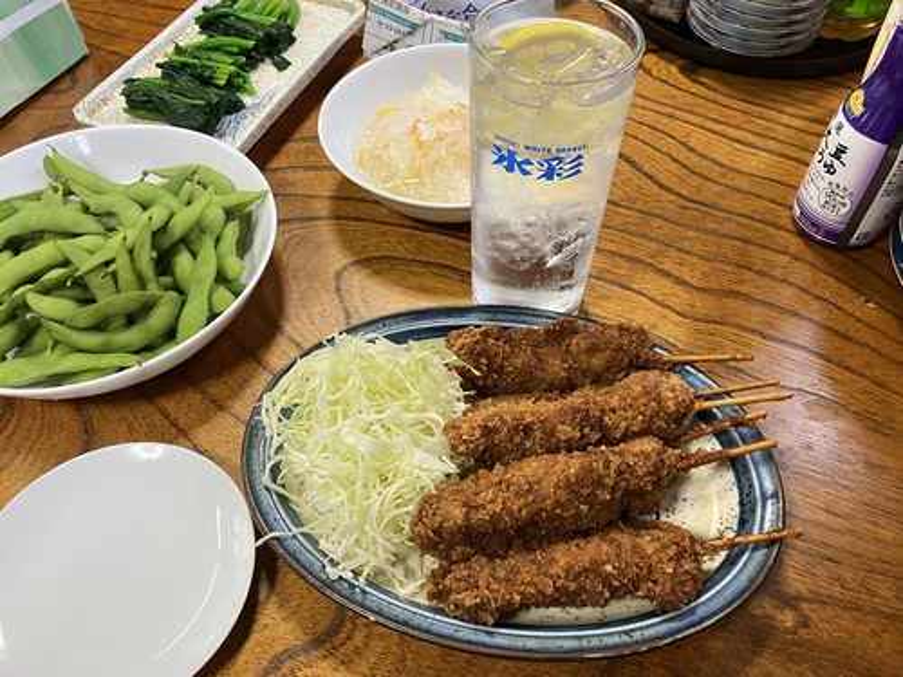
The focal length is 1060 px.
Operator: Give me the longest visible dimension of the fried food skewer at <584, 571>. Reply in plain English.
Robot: I'd say 6.1 inches.
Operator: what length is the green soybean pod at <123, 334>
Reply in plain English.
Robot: Looks like 2.5 inches.
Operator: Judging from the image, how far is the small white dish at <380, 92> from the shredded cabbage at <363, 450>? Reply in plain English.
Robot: About 10.9 inches apart.
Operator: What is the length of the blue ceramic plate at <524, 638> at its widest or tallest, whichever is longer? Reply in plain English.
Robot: around 8.5 inches
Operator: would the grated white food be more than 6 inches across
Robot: no
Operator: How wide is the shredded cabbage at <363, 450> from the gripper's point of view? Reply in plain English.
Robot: 3.4 inches
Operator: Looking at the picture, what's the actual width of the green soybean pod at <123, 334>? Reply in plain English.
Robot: Somewhere near 0.5 inches.
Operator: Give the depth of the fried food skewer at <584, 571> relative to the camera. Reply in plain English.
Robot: 17.3 inches, roughly.
